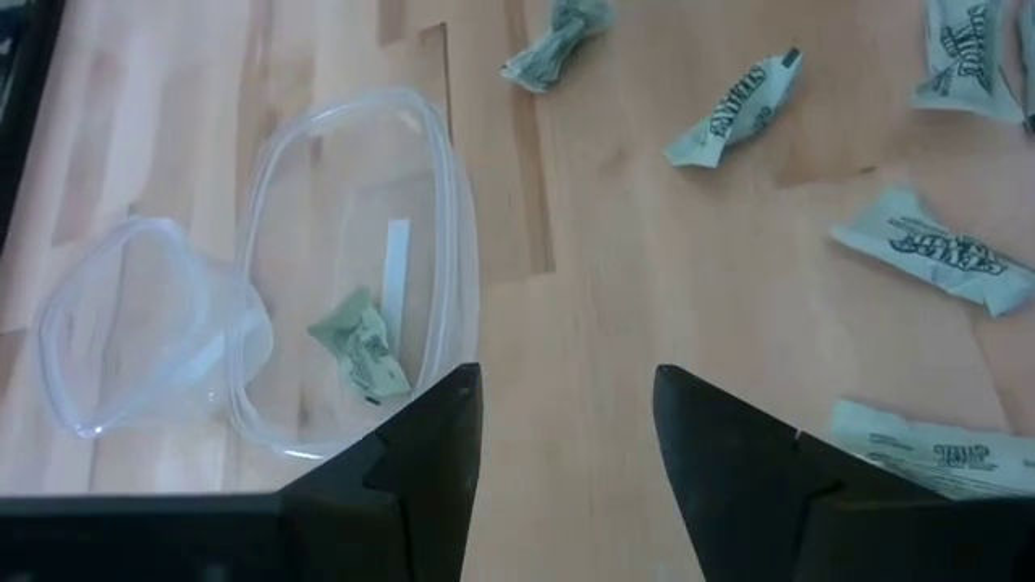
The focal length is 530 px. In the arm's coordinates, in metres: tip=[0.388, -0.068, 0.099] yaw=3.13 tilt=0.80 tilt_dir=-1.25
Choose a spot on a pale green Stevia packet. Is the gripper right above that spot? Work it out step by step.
Pale green Stevia packet: pixel (756, 97)
Going straight down, the gripper lands at: (631, 440)
Error right in the image ≈ 0.060 m
Error up in the image ≈ 0.120 m
Image right, in the arm's axes = (cos(yaw), sin(yaw)) = (cos(3.13), sin(3.13)) = (-1.000, 0.012)
Image up, in the arm's axes = (-sin(yaw), cos(yaw)) = (-0.012, -1.000)
Move = error right * image right + error up * image up = 0.060 * (-1.000, 0.012) + 0.120 * (-0.012, -1.000) = (-0.061, -0.119) m
Target = tip + move = (0.388, -0.068) + (-0.061, -0.119) = (0.327, -0.187) m
Distance to move = sqrt((-0.061)^2 + (-0.119)^2) = 0.134 m
Lined up (within 0.02 m)? 0.134 >= 0.02, so no
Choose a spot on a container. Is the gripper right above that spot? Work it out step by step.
Container: pixel (361, 210)
Going straight down, the gripper lands at: (631, 440)
Error right in the image ≈ -0.124 m
Error up in the image ≈ 0.117 m
Image right, in the arm's axes = (cos(yaw), sin(yaw)) = (cos(3.13), sin(3.13)) = (-1.000, 0.012)
Image up, in the arm's axes = (-sin(yaw), cos(yaw)) = (-0.012, -1.000)
Move = error right * image right + error up * image up = -0.124 * (-1.000, 0.012) + 0.117 * (-0.012, -1.000) = (0.123, -0.118) m
Target = tip + move = (0.388, -0.068) + (0.123, -0.118) = (0.511, -0.186) m
Distance to move = sqrt(0.123^2 + (-0.118)^2) = 0.170 m
Lined up (within 0.02 m)? 0.170 >= 0.02, so no
